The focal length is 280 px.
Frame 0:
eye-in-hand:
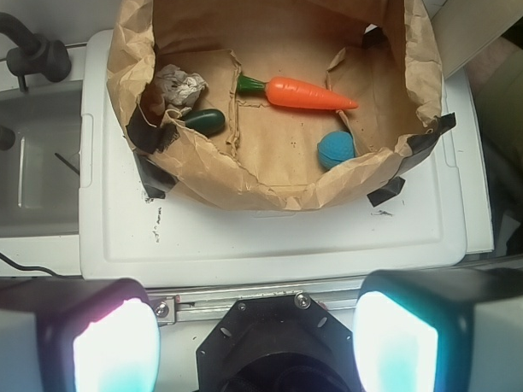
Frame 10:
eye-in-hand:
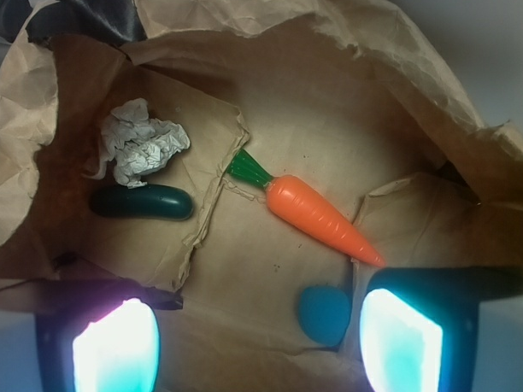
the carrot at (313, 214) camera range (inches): 7.3
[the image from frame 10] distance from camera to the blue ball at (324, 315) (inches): 7.3
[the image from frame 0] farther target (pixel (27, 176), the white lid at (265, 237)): pixel (27, 176)
